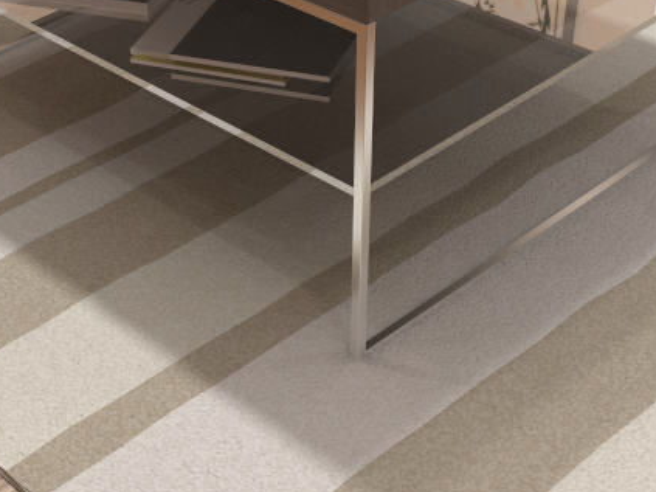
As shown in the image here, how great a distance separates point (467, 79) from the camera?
1.95 metres

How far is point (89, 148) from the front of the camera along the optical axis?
231 centimetres

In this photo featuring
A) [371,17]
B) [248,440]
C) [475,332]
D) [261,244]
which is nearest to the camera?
[371,17]

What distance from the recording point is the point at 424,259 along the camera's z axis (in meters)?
2.05

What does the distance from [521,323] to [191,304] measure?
463 millimetres

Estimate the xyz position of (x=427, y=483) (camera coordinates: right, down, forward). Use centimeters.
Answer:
(12, 29, 168)

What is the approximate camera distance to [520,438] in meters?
1.75

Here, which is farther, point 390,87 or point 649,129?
point 649,129

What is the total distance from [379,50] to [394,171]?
32 centimetres

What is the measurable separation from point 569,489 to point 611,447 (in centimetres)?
9

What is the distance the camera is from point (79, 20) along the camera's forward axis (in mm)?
2116

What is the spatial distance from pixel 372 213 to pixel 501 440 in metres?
0.53

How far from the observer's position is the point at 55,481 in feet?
5.50

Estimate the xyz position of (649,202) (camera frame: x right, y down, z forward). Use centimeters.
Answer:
(49, -6, 218)

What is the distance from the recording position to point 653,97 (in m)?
2.44

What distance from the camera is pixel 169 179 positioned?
2.23 metres

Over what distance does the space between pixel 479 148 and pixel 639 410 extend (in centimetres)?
65

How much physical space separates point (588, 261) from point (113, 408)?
2.42 feet

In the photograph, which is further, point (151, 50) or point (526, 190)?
point (526, 190)

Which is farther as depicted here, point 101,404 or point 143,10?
point 143,10

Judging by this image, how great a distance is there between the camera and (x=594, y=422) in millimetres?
1776

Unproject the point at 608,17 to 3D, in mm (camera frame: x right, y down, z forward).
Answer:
(408, -333, 2101)

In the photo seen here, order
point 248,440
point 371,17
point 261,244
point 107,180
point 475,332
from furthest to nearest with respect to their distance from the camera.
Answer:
point 107,180 → point 261,244 → point 475,332 → point 248,440 → point 371,17
